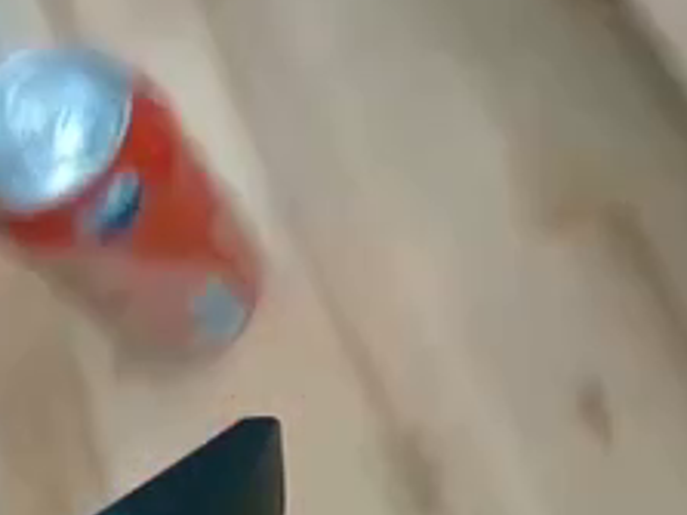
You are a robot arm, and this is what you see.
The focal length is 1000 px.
At what distance from the camera does pixel (x=423, y=50) appear?
A) 73 cm B) 124 cm C) 43 cm
Answer:
C) 43 cm
Measure how far pixel (x=346, y=313) and pixel (x=81, y=343) are from each other.
A) 6 cm B) 10 cm
Answer:
B) 10 cm
Pixel (x=174, y=479) is how far from the camera?
A) 9 cm B) 6 cm
Answer:
A) 9 cm
Pixel (x=633, y=420) vs pixel (x=81, y=343): is the first one nearer the camera?
A) No B) Yes
Answer:
B) Yes
depth of pixel (x=346, y=313)
A) 38 cm B) 71 cm C) 21 cm D) 131 cm
Answer:
A) 38 cm
Pixel (x=44, y=424) closer than 20 cm to the lens?
A) No B) Yes
Answer:
A) No
